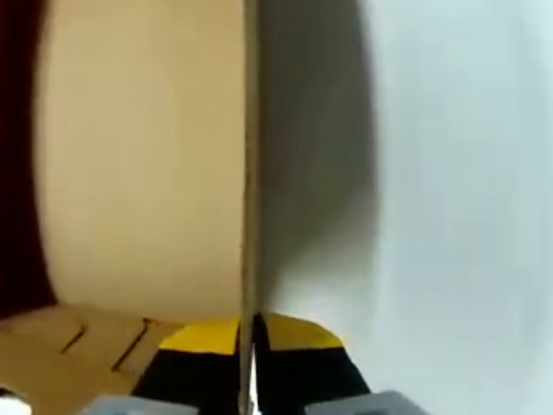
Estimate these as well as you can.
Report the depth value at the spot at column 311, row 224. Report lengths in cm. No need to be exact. Approximately 14 cm.
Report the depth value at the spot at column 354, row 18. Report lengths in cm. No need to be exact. Approximately 12 cm.
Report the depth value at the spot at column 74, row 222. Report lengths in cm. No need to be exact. Approximately 15 cm.
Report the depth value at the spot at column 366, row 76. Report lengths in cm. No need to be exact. Approximately 13 cm.
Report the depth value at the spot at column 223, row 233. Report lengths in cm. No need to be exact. Approximately 14 cm.
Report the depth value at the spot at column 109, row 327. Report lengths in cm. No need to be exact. Approximately 14 cm.
